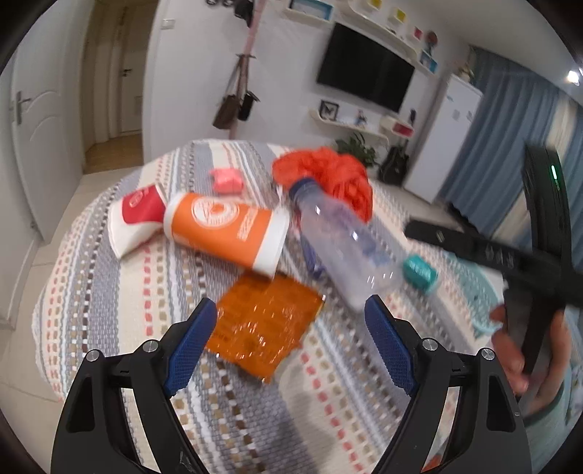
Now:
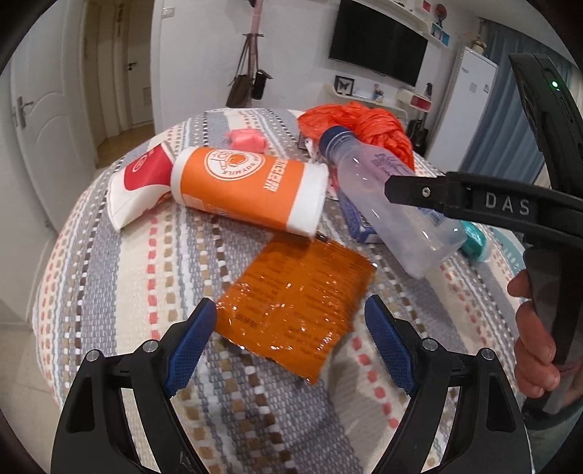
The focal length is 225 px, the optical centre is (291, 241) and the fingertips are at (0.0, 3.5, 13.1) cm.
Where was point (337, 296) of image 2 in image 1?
[291, 321]
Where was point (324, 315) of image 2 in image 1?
[279, 334]
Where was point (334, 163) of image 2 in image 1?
[299, 210]
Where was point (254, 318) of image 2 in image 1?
[227, 335]
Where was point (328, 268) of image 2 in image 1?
[285, 299]
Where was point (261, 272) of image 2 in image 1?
[233, 300]
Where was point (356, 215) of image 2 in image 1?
[312, 255]
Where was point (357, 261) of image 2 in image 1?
[309, 294]
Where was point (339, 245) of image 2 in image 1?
[295, 281]
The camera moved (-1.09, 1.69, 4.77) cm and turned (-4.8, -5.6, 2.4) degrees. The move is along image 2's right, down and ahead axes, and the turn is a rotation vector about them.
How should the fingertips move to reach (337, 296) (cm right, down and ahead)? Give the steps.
In image 1: (291, 321)
Lens distortion: too large to triangulate
Depth: about 14.1 cm
Right of the camera: about 3.0 cm
Down from the camera: about 3.6 cm
From the fingertips = (right, down, depth) - fingertips = (3.0, 3.6, 14.1) - (0.0, 3.5, 13.1) = (3.0, 0.1, 1.0) cm
Between the fingers? maybe
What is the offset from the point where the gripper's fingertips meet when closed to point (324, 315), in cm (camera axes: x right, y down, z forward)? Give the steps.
In image 1: (279, 334)
Lens distortion: too large to triangulate
Depth: about 13.0 cm
Right of the camera: about 1.9 cm
Down from the camera: about 4.5 cm
From the fingertips = (right, down, depth) - fingertips = (1.9, 4.5, 13.0) - (0.0, 3.5, 13.1) = (1.9, 1.0, -0.1) cm
Between the fingers? yes
